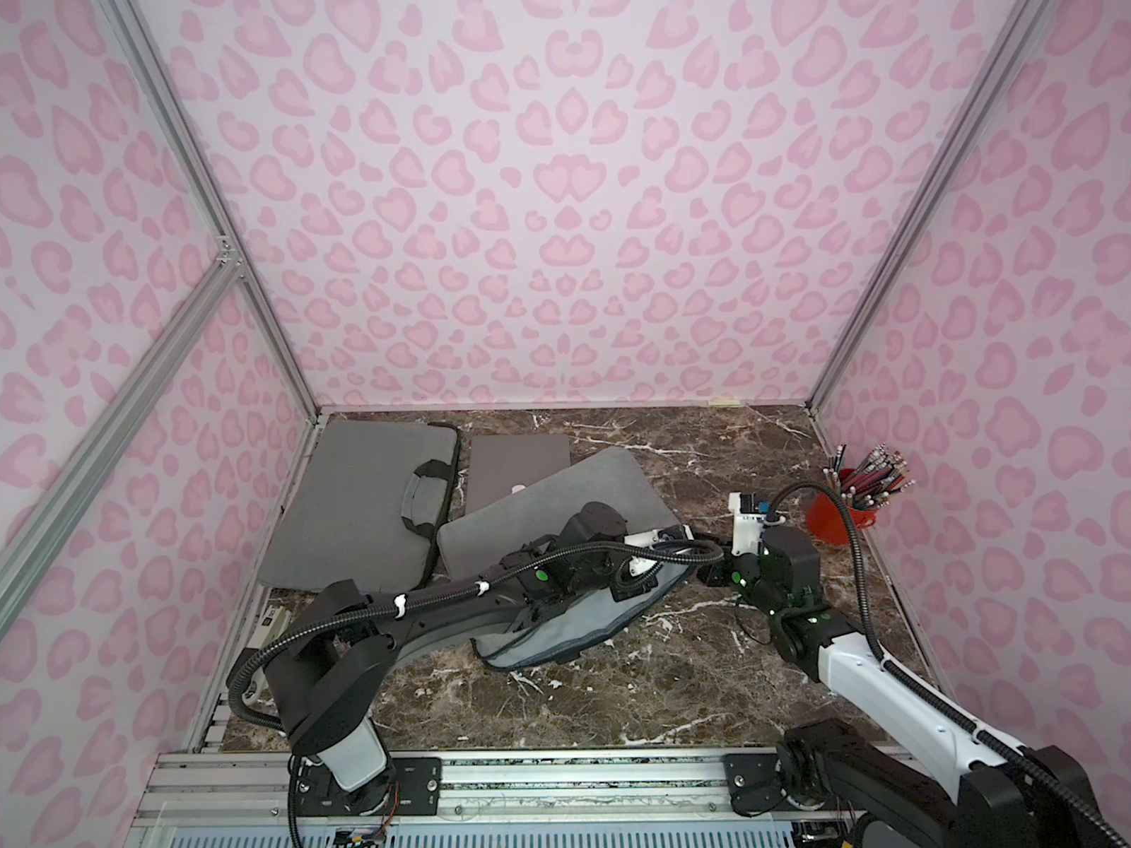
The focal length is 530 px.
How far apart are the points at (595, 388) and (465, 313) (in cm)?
35.2
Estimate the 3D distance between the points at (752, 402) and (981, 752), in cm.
92.3
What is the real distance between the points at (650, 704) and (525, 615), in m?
0.379
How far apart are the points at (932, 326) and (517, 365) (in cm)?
78.2
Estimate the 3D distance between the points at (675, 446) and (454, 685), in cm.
66.3
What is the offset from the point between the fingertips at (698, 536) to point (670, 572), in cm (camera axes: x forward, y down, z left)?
-2.0, 5.6, 5.1
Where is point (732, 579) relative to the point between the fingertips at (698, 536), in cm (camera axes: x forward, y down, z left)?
-11.4, 4.4, -1.3
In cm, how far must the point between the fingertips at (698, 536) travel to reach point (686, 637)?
17.6
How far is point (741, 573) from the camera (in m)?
0.740
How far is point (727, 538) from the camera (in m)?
0.787
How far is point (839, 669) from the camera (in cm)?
57.1
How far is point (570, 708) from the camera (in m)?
0.823
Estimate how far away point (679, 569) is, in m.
0.841
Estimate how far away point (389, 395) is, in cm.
125.1
